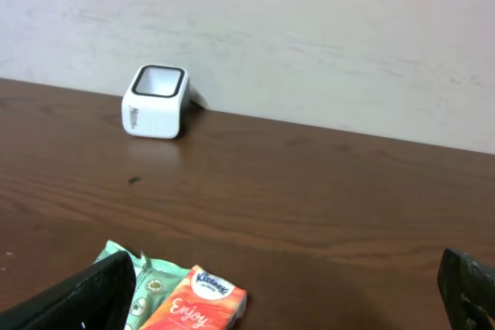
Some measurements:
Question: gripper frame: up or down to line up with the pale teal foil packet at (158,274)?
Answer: Down.

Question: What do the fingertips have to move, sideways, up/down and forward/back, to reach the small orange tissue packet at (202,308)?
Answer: 0.057 meters left, 0.110 meters down, 0.081 meters forward.

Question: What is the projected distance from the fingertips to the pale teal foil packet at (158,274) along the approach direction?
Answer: 0.109 meters.

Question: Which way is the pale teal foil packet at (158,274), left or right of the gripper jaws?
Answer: Left.

